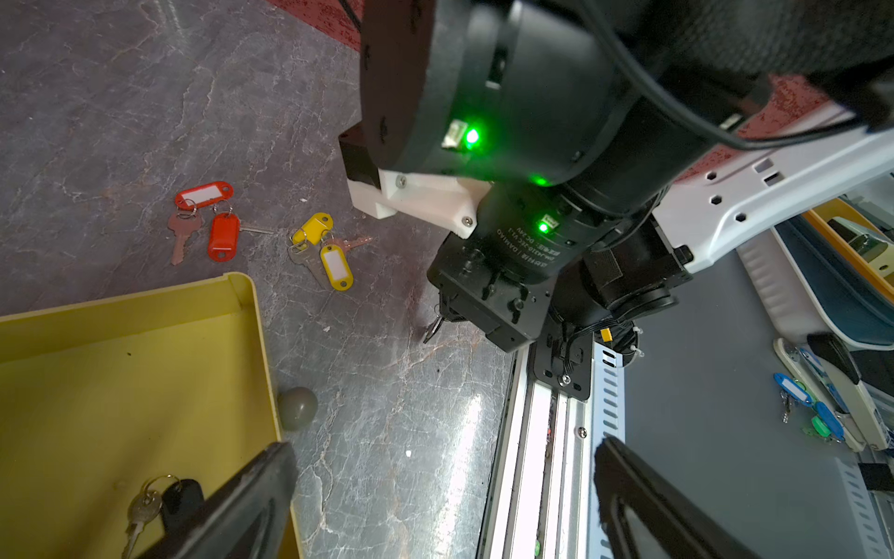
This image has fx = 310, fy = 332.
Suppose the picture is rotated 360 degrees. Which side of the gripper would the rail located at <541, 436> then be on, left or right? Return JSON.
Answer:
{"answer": "right"}
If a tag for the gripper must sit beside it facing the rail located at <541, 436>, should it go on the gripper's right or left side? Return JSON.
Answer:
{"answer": "right"}
